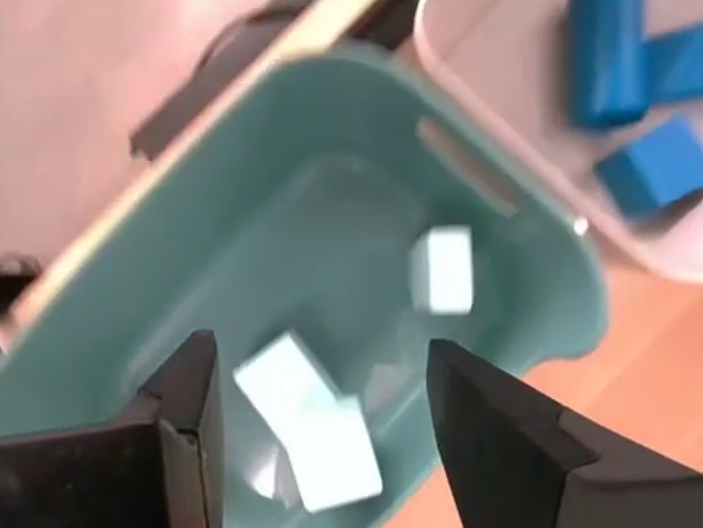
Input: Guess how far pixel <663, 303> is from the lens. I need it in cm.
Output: 25.2 cm.
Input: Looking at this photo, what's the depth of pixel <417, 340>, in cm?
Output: 24.9 cm.
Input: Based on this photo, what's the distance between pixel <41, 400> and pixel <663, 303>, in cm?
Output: 27.8 cm.
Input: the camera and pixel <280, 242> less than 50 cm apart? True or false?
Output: True.
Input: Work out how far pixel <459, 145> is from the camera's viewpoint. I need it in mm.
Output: 187 mm.
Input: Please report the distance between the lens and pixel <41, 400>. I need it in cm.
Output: 19.8 cm.
